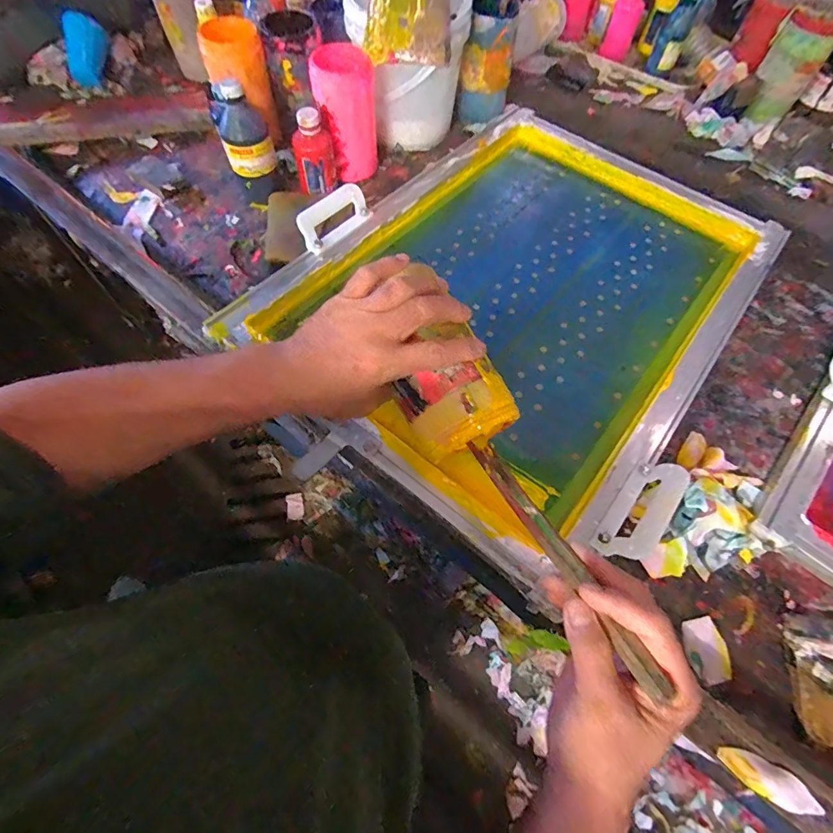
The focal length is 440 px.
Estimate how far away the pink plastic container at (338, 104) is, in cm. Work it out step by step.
Opposite edges: (337, 42), (357, 183)
True size ≈ 23.0 cm
Size in the image = √((357 - 337)² + (183 - 42)²) = 142 px
Distance from the camera = focal length × true size / size in the image = 440 × 23.0 / 142 = 71.3 cm
